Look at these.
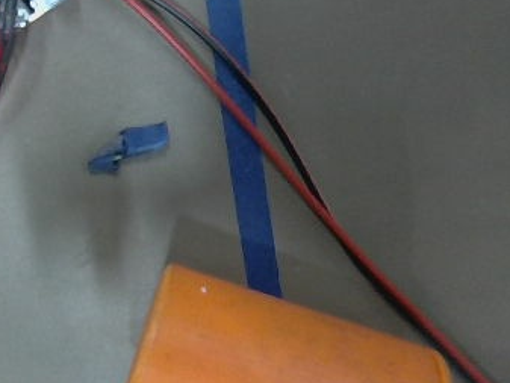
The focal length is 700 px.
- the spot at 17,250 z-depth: 21 centimeters
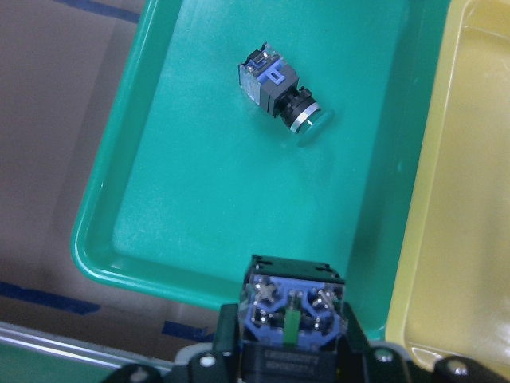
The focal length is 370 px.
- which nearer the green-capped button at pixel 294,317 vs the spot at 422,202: the green-capped button at pixel 294,317
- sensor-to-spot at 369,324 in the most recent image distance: 28 centimeters
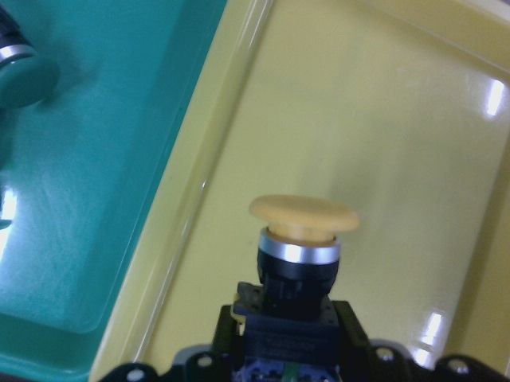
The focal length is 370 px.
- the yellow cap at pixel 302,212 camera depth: 13 centimeters
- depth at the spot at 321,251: 13 centimeters
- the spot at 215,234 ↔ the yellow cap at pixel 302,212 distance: 11 centimeters
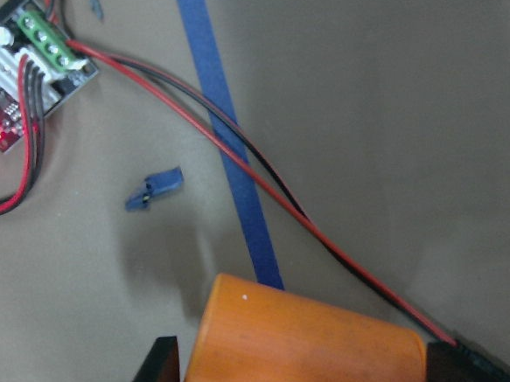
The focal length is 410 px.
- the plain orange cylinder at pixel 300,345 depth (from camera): 13 centimeters
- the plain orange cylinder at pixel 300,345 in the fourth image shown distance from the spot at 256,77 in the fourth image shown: 10 centimeters
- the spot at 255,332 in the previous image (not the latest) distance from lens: 13 centimeters
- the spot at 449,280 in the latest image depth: 17 centimeters
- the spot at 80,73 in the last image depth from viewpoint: 15 centimeters
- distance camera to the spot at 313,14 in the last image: 15 centimeters
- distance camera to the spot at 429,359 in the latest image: 14 centimeters
